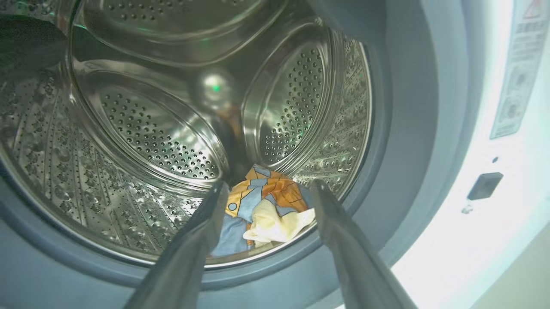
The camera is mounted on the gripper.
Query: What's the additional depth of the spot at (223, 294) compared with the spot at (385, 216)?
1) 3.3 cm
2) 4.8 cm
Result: 2
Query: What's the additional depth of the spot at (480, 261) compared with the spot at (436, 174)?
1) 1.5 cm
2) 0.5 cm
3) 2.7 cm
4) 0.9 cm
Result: 3
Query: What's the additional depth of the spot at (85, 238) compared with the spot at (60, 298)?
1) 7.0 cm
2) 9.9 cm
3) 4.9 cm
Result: 3
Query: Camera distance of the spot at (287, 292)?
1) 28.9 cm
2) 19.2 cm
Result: 2
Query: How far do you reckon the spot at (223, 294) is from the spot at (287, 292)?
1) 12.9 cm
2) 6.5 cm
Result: 2
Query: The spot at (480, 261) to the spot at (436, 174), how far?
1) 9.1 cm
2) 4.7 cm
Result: 1
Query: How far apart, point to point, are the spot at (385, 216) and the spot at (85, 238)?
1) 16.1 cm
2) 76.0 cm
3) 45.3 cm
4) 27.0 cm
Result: 4
